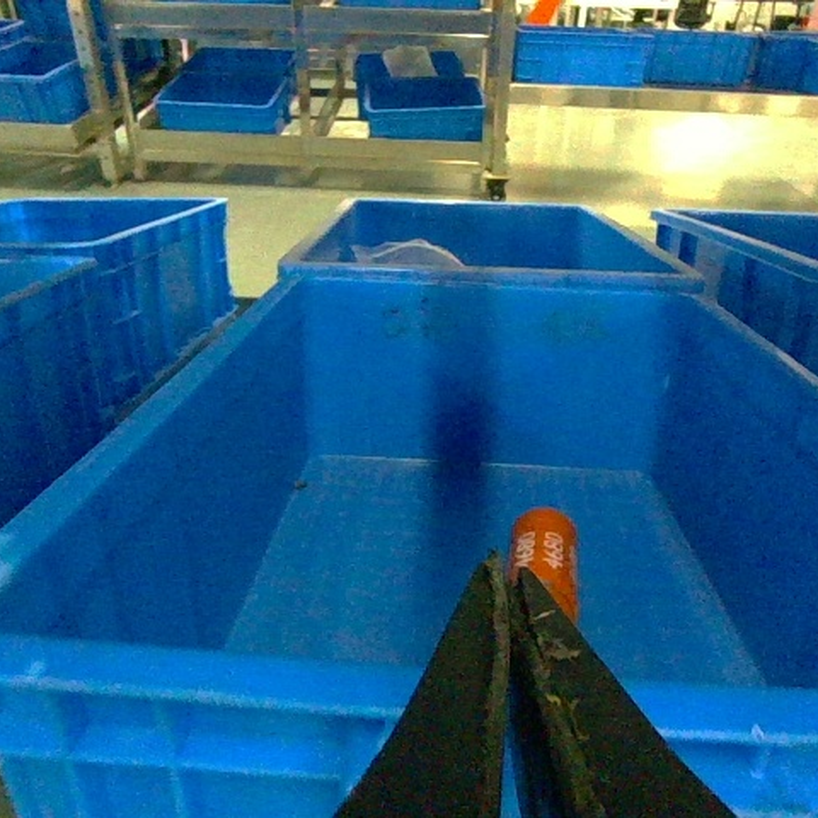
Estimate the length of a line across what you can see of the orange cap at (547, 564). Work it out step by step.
Physical size ≈ 3.7 cm
Endpoints: (512, 564), (576, 564)
Size in pixels = 576 - 512 = 64 px
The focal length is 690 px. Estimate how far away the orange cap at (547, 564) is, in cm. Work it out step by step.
Depth = focal length · physical size / size in pixels = 690 · 3.7 / 64 = 39.9 cm
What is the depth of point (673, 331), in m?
0.526
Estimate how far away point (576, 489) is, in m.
0.546
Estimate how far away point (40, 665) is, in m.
0.153
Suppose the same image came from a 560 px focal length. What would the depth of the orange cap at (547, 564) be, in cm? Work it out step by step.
Depth = focal length · physical size / size in pixels = 560 · 3.7 / 64 = 32.4 cm
